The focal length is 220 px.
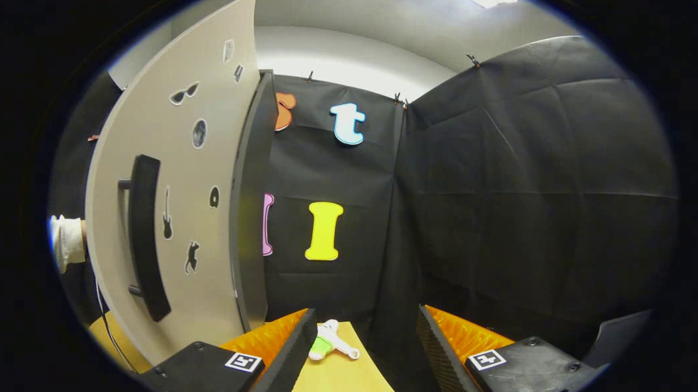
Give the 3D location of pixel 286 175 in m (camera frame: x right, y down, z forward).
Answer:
(-0.274, -0.105, 0.907)

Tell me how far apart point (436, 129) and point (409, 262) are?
2.397ft

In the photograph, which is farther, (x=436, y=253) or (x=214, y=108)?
(x=436, y=253)

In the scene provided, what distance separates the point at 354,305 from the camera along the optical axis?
1.01 meters

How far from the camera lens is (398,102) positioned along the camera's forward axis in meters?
1.22

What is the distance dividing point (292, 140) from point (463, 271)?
932mm

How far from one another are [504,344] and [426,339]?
53 mm

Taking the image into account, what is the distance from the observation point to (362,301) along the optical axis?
103.8 cm

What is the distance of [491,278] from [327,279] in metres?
0.74

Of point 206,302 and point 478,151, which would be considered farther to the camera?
point 478,151

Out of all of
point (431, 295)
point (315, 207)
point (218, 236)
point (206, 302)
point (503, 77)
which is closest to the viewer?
point (206, 302)

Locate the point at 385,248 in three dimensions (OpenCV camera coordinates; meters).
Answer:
(0.196, 0.325, 1.105)

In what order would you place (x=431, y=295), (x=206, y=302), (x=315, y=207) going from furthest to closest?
(x=315, y=207) > (x=431, y=295) > (x=206, y=302)

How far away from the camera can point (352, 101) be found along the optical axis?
1.08 m

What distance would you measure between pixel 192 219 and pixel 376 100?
47.30 inches

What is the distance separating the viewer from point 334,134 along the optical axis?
1.02 m

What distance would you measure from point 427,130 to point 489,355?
105.8 cm

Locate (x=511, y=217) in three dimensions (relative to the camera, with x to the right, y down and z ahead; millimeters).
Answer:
(463, 59, 479)

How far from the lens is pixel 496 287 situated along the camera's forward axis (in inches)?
18.37

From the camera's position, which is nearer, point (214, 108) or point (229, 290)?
point (214, 108)

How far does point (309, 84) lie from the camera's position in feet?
3.23

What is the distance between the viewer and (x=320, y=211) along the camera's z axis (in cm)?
97.3

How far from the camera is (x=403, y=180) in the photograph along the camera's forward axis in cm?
109.6
